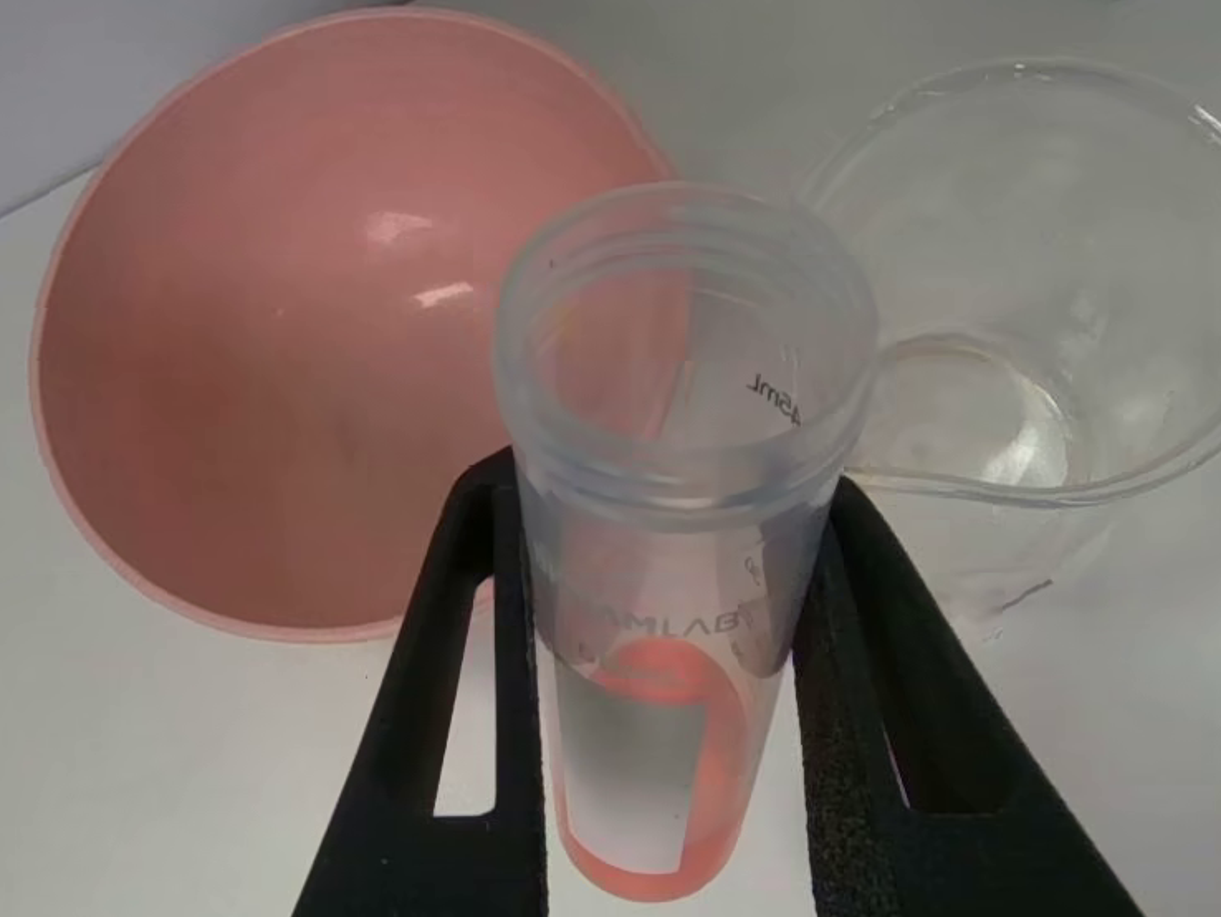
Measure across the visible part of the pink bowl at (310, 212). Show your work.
Physical size ≈ 14.7 cm
Edge pixels: (134, 583), (476, 18)
Apparent size = √((476 − 134)² + (583 − 18)²) = 660 px
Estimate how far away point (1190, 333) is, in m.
0.194
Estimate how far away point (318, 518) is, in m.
0.288
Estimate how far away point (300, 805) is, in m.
0.284
